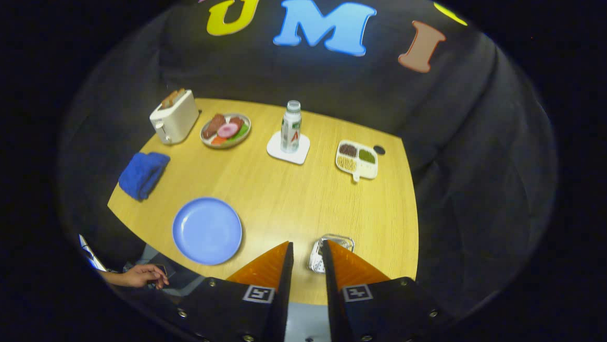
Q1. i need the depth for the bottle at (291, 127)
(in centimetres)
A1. 47.3 cm

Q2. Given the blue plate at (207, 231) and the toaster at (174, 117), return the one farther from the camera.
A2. The toaster

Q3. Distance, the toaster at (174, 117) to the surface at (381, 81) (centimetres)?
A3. 77.9 cm

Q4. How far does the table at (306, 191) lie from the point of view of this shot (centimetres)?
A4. 50.4 cm

